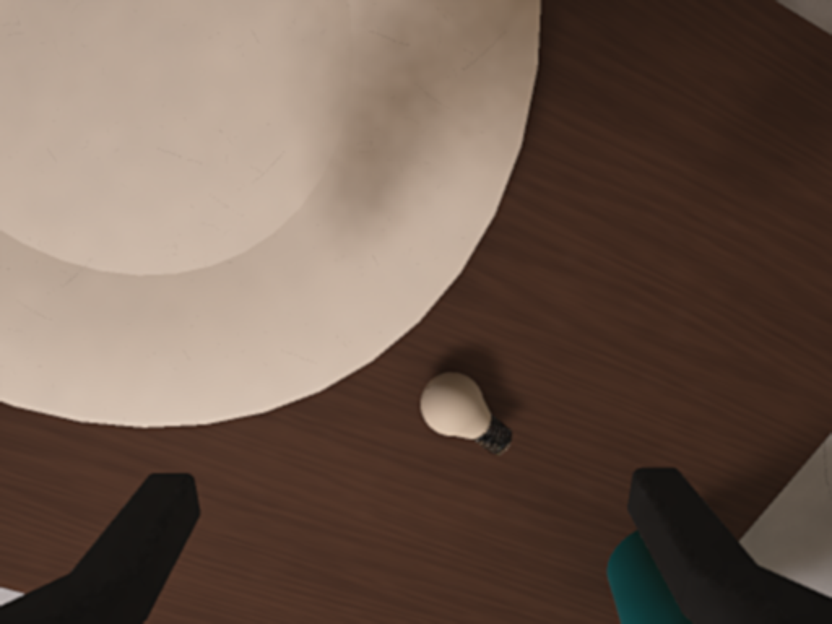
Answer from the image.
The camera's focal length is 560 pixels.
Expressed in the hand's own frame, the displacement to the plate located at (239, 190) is 54 millimetres left, 52 millimetres up and 81 millimetres forward.
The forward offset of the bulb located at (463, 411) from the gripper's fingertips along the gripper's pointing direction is 68 millimetres.
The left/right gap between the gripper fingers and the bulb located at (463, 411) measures 17 millimetres right.
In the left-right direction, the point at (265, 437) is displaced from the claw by 57 millimetres left.
